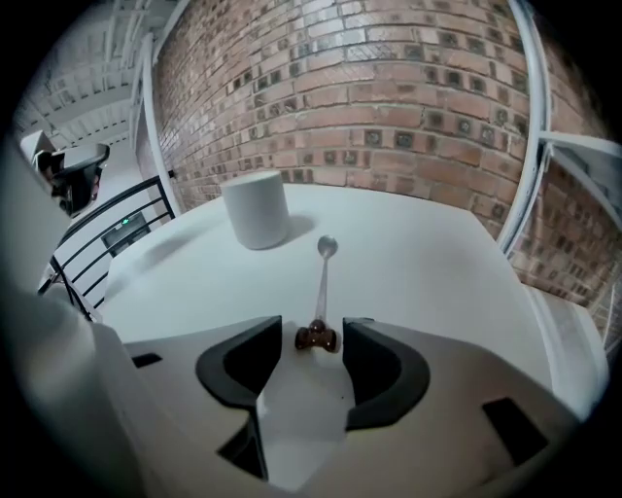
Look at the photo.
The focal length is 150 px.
- Do you see a white cup anywhere? Answer in JSON.
- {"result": true}
- What's the distance from my viewpoint to the spot at (356, 309)? (Unit: mm) Answer in JSON.
- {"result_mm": 119}
- Find the distance between the spot at (440, 232) and the spot at (247, 252). (Unit: mm) Answer in JSON.
- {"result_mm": 316}
- I need the actual distance from the spot at (404, 140) to the slim metal spoon at pixel (324, 278), not the on-screen one. (Unit: mm) Answer in JSON.
- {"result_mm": 400}
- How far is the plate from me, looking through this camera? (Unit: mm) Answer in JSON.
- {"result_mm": null}
